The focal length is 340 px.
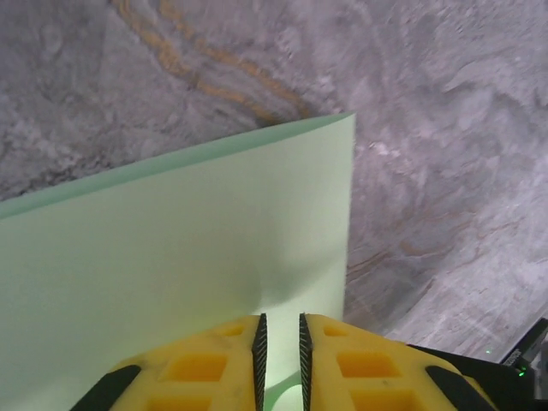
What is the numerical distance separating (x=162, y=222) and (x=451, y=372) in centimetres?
6.2

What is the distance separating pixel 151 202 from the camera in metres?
0.07

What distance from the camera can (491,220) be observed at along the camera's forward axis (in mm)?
190

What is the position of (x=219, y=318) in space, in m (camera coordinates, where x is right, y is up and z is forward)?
(-0.016, -0.030, 0.091)

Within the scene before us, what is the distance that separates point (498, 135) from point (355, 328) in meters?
0.13

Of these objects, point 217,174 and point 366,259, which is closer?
point 217,174

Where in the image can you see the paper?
(171, 248)

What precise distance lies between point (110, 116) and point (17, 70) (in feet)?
0.05

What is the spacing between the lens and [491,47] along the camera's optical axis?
0.12m

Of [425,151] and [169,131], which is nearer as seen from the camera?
[169,131]

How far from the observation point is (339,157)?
0.310ft

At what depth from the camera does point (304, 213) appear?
0.305 ft

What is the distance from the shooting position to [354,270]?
12.6 centimetres

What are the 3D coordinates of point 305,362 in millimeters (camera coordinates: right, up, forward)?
(6, -37, 78)

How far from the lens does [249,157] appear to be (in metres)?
0.07

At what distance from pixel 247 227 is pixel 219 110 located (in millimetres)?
28

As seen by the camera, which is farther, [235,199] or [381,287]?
[381,287]

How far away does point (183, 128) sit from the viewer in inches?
2.71
